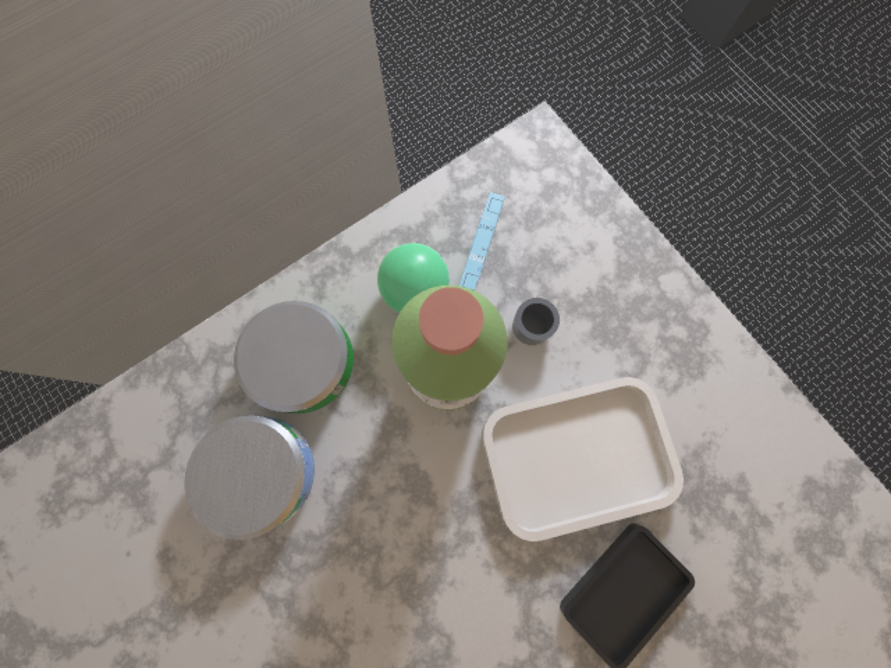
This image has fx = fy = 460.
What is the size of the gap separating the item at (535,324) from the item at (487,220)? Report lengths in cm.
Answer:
3.6 cm.
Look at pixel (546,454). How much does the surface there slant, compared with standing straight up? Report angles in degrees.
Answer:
90°.
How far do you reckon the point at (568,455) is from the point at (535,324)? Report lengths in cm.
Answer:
10.7 cm.
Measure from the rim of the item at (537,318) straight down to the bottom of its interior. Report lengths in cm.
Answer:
2.4 cm.
